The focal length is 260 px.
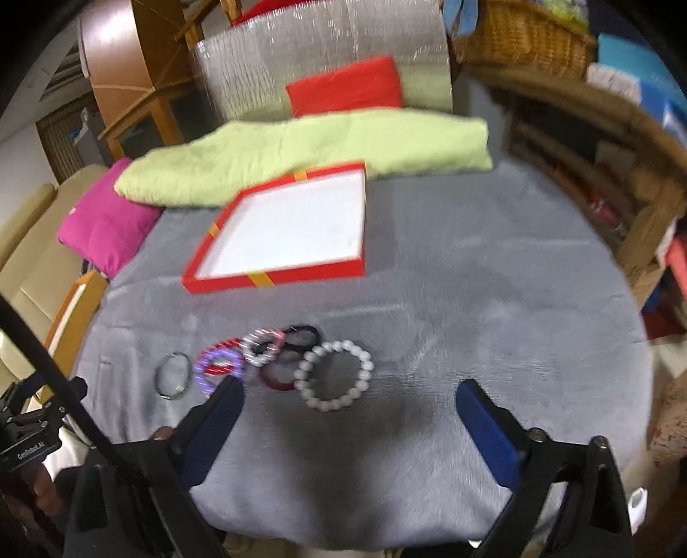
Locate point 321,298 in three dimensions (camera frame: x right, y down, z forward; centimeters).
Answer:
(-3.0, -0.4, 29.4)

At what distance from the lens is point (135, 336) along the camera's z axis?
320 mm

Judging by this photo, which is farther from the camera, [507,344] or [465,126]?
[465,126]

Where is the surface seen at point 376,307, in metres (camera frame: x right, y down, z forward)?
(0.029, 0.005, 0.272)

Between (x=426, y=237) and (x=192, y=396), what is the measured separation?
1.146ft

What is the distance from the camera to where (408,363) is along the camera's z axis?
0.744 ft

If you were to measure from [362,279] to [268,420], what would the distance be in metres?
0.181

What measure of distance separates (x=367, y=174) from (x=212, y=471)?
1.680 feet

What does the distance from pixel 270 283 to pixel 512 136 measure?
1.096m

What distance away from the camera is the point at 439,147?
407mm

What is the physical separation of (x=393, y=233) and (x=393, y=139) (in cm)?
23.6

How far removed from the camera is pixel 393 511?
6.27 inches

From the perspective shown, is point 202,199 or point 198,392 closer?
point 198,392

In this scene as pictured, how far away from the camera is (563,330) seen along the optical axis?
0.213 meters

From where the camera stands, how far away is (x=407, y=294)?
276 millimetres

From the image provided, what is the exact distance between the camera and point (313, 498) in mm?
173

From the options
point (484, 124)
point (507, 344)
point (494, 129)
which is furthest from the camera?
point (494, 129)

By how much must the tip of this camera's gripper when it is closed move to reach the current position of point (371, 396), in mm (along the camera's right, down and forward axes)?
(19, 45, 87)

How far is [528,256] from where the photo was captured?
0.283m

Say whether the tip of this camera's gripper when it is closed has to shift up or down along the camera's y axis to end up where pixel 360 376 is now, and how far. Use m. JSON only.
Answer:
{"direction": "down", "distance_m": 0.028}

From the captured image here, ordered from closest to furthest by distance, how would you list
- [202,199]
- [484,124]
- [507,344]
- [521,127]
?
[507,344] < [484,124] < [202,199] < [521,127]

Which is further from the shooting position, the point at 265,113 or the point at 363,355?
the point at 265,113

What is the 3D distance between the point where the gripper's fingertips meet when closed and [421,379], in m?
0.111

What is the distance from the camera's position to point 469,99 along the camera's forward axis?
28.90 inches

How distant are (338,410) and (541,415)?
18.6cm

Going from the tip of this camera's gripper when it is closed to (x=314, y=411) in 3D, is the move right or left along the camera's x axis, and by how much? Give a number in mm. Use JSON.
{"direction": "left", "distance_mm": 31}

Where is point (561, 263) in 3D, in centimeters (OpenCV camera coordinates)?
(28.5, -5.2, 26.6)
